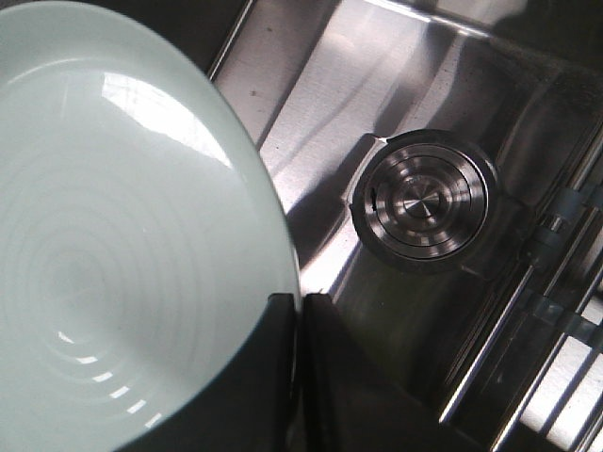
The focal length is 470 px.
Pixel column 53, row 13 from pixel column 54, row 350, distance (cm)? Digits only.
10.4
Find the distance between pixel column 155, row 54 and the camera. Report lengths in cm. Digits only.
12.5
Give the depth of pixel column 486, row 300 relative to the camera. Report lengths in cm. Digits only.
38.2
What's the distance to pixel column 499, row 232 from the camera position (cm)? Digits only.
39.0
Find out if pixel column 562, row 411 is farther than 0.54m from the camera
No.
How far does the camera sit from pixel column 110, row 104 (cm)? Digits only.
13.9
